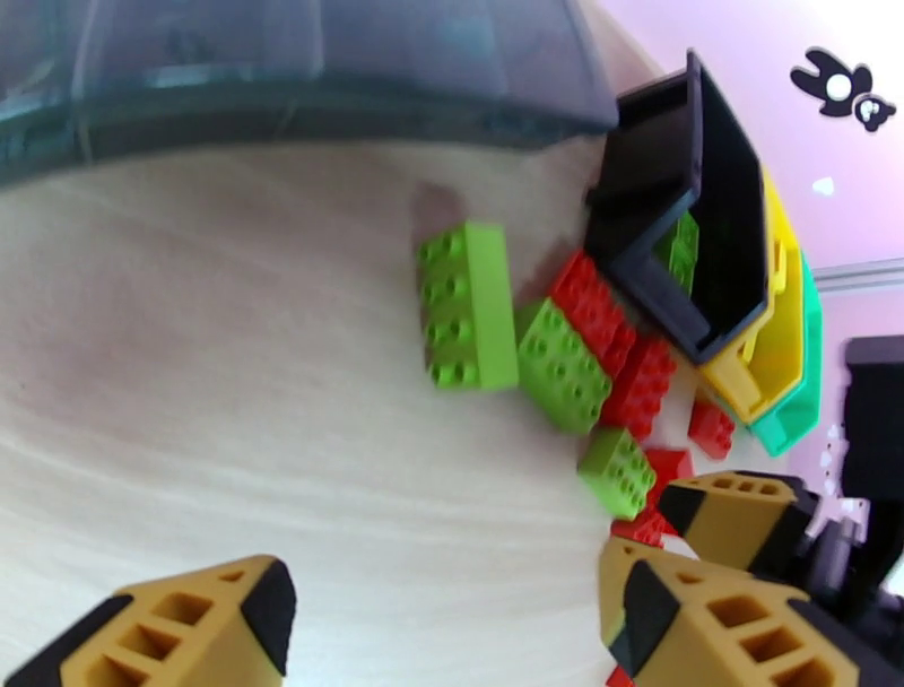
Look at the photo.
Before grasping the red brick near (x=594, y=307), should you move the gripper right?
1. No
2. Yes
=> 2. Yes
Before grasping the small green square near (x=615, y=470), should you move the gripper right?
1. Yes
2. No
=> 1. Yes
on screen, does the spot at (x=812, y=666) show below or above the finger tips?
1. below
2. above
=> 1. below
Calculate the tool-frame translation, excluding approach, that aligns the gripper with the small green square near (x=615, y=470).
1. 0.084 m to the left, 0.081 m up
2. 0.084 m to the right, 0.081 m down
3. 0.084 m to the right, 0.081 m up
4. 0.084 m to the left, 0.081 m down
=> 2. 0.084 m to the right, 0.081 m down
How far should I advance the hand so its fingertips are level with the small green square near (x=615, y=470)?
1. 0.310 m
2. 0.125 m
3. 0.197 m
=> 2. 0.125 m
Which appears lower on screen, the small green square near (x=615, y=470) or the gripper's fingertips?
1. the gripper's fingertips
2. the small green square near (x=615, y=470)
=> 1. the gripper's fingertips
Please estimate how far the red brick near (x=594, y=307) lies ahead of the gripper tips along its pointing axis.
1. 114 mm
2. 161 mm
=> 2. 161 mm
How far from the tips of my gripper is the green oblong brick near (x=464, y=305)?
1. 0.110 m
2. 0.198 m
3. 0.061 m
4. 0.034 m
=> 1. 0.110 m
